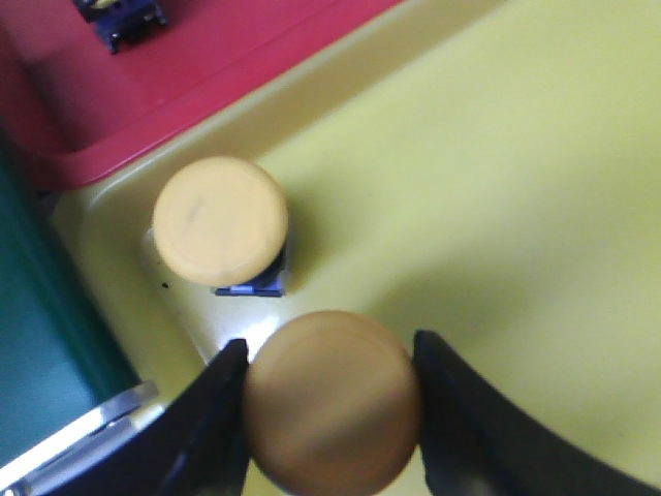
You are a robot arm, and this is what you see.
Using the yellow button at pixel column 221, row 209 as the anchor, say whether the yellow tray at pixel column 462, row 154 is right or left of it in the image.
Right.
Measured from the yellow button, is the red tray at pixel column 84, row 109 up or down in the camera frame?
Up.
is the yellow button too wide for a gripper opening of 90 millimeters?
No.
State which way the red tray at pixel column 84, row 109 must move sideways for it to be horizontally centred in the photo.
Right.
